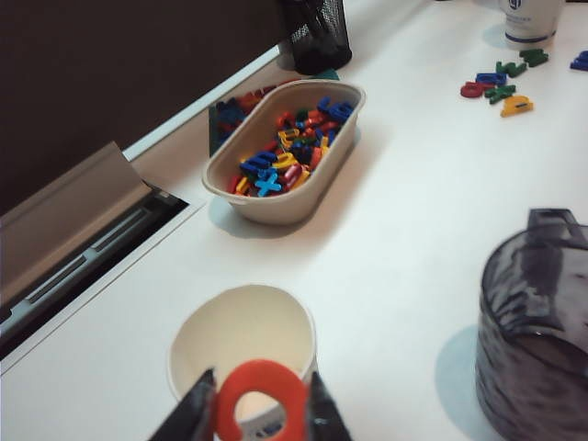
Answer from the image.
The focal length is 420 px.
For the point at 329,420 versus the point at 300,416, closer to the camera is the point at 329,420.
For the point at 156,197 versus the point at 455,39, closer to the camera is the point at 156,197.
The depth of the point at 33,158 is 16.6 inches.
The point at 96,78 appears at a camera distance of 17.4 inches.
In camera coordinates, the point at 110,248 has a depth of 16.1 inches.
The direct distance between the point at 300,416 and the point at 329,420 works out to 0.9 inches.
